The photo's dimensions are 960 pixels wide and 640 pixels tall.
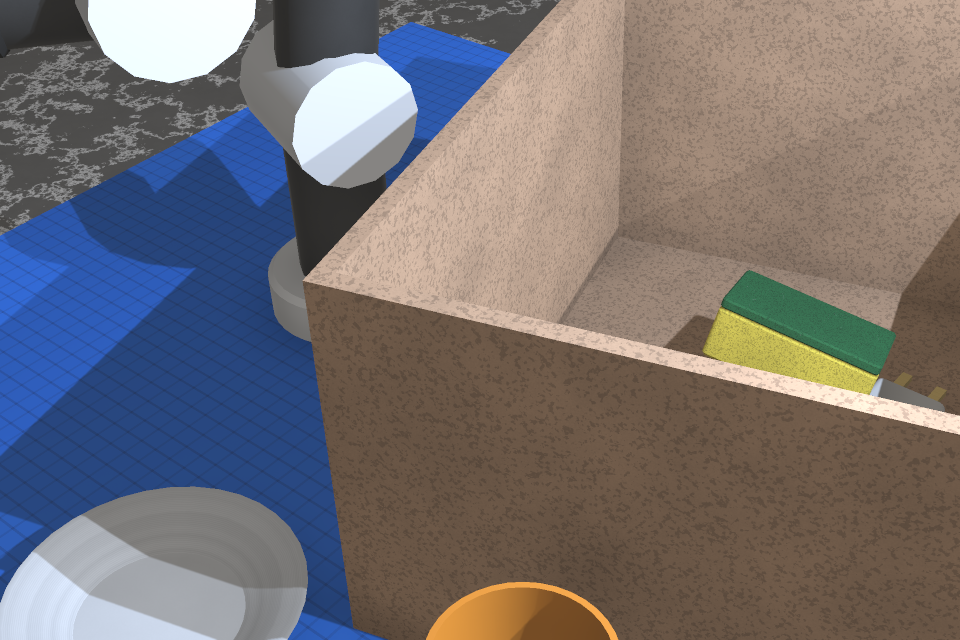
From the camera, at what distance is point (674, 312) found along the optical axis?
88.0 cm

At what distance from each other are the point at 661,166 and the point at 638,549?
40.8 cm

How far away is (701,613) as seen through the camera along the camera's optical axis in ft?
1.851

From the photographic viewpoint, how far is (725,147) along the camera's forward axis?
87.8 cm

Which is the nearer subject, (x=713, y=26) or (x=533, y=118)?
(x=533, y=118)

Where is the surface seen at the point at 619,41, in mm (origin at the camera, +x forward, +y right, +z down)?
(855, 91, -181)

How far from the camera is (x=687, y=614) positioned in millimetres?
568

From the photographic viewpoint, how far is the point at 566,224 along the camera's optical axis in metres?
0.834

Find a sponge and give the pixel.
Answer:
(796, 336)

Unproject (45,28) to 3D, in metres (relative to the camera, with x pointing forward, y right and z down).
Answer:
(0.619, -0.204, -0.137)

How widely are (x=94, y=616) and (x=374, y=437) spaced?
8.32 inches

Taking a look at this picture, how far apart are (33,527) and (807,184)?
52.8 cm

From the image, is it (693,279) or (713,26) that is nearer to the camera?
(713,26)

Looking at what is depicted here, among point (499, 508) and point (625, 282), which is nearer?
point (499, 508)

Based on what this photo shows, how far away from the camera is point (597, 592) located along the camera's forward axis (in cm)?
58.4

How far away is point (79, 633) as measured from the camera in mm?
678

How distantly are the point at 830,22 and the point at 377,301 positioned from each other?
40.5 cm

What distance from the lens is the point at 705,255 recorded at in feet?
3.058
